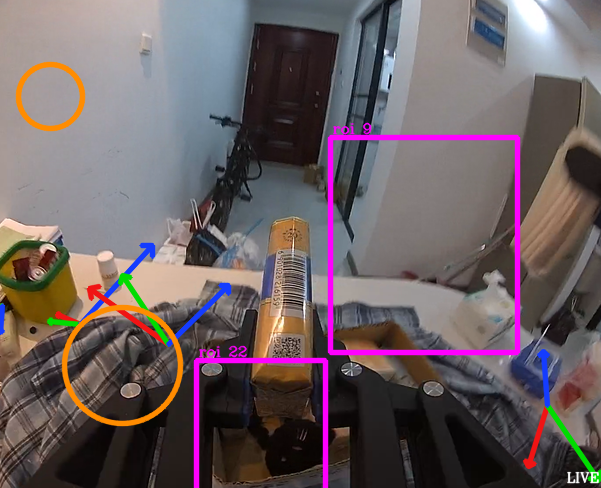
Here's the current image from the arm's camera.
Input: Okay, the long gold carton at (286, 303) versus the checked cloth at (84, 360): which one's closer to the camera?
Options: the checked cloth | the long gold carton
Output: the long gold carton
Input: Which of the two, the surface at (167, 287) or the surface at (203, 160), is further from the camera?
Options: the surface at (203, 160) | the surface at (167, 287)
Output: the surface at (203, 160)
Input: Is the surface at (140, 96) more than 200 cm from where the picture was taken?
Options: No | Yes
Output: No
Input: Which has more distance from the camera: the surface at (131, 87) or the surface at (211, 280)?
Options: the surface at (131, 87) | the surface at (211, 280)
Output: the surface at (131, 87)
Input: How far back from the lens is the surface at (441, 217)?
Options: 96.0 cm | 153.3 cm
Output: 153.3 cm
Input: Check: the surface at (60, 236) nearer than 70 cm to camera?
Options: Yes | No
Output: Yes
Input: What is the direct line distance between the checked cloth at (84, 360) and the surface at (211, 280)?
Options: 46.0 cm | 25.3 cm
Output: 25.3 cm
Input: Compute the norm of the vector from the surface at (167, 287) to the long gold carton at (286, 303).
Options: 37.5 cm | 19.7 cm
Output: 37.5 cm
